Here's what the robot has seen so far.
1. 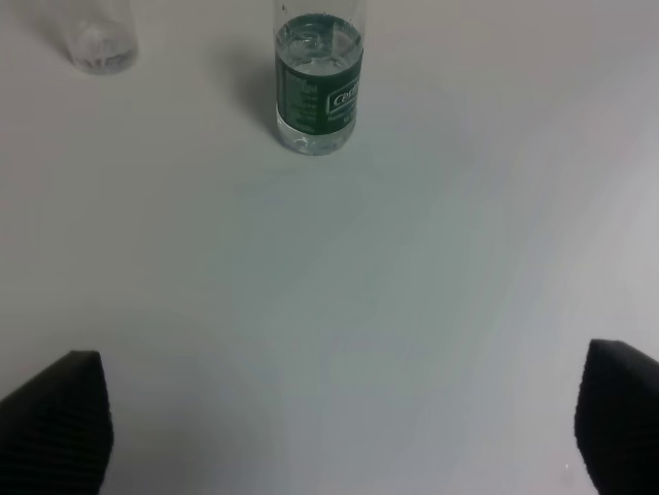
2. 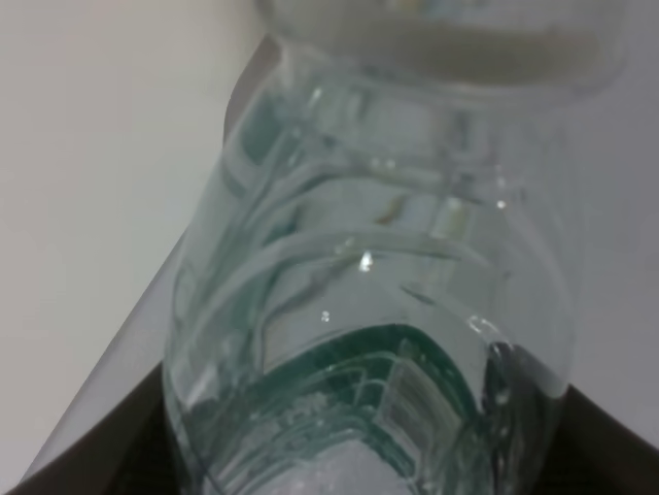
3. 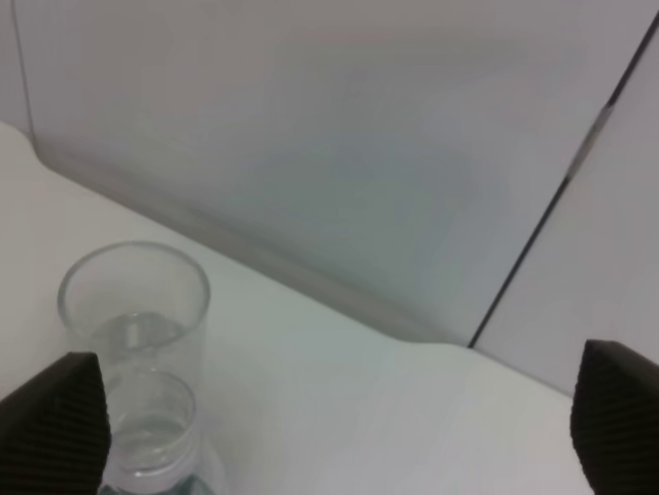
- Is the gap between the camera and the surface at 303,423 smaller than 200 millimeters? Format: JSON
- {"answer": false}
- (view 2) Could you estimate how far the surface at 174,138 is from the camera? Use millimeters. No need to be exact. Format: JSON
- {"answer_mm": 274}
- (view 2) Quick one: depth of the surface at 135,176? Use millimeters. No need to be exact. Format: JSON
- {"answer_mm": 275}
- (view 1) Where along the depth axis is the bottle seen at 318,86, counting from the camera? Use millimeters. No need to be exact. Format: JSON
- {"answer_mm": 400}
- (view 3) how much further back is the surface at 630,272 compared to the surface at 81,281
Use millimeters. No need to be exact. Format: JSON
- {"answer_mm": 83}
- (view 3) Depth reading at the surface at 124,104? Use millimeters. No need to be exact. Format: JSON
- {"answer_mm": 469}
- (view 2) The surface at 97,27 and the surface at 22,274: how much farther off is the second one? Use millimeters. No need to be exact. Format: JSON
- {"answer_mm": 61}
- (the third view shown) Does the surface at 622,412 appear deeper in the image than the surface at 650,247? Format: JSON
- {"answer": false}
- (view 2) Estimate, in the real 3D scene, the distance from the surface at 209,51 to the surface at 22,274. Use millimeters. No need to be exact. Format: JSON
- {"answer_mm": 128}
